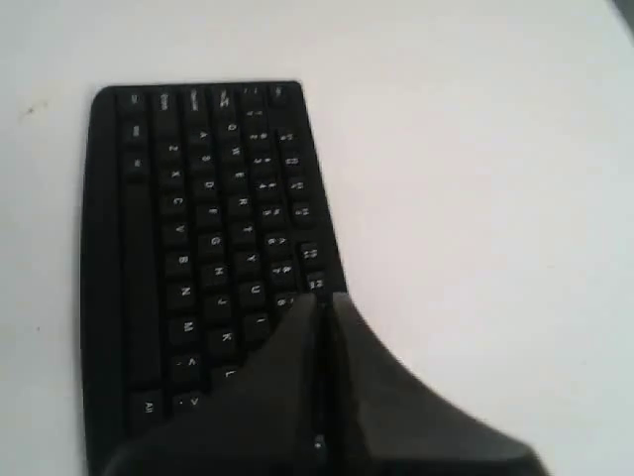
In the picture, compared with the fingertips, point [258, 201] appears higher.
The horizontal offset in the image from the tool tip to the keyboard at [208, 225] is 6 centimeters to the left.
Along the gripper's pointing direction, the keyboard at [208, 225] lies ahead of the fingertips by 17 centimeters.
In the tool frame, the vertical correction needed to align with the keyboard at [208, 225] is 3 centimeters down.
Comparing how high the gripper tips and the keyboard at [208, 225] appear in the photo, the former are lower.
